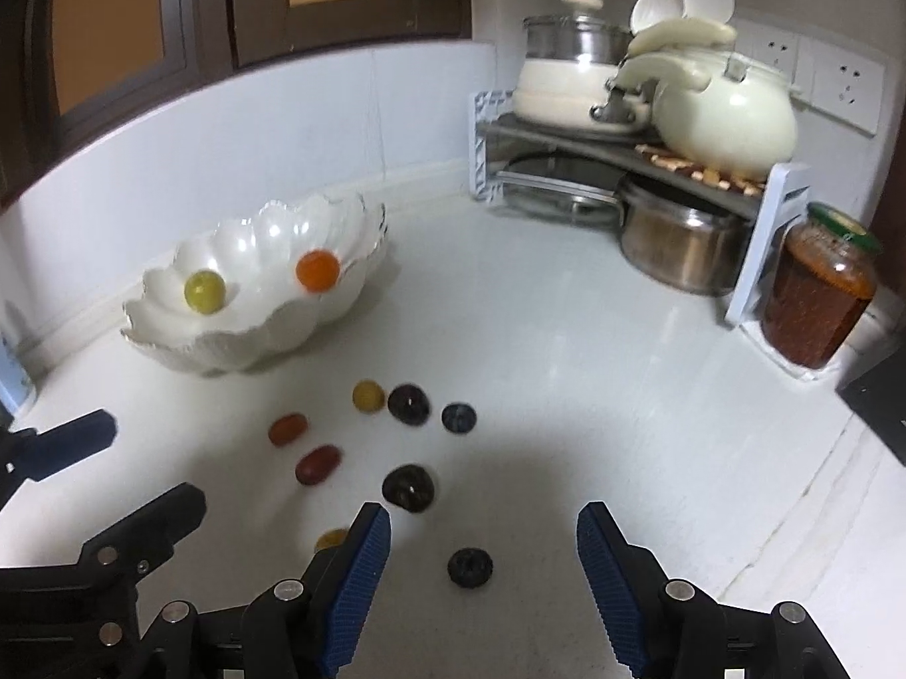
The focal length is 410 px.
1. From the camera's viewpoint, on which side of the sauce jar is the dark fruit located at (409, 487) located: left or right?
left
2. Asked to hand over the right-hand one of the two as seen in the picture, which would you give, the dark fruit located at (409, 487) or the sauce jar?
the sauce jar
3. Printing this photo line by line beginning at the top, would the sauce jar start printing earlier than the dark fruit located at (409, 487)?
yes
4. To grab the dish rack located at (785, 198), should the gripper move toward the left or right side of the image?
right
